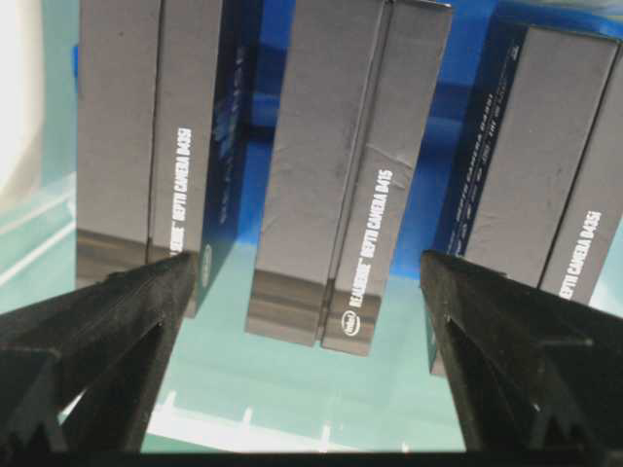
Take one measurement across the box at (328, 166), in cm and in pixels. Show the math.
True size ~ 5.2 cm
Edges: (273, 155), (409, 182)
Size in the image = sqrt((409 - 273)**2 + (182 - 155)**2) = 139 px
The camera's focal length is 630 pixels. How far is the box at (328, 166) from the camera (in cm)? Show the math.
Depth = focal length * true size / size in the image = 630 * 5.2 / 139 = 23.6 cm
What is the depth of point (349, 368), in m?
0.319
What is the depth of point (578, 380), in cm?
8.2
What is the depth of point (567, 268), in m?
0.241
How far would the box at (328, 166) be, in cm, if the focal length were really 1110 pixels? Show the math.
Depth = focal length * true size / size in the image = 1110 * 5.2 / 139 = 41.5 cm
